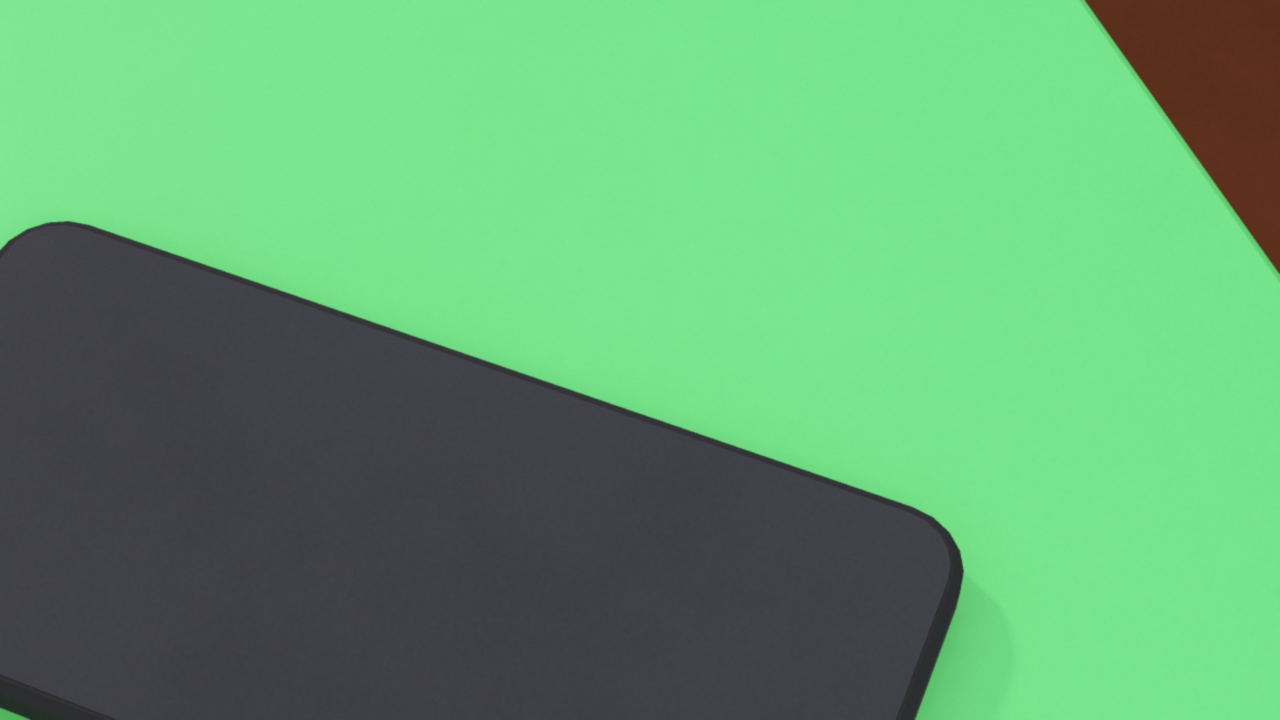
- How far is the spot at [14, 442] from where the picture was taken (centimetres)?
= 34.2
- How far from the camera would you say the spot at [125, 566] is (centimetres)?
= 33.1
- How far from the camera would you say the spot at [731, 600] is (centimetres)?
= 32.9
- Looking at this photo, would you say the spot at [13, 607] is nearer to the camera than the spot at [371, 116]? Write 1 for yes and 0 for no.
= 1
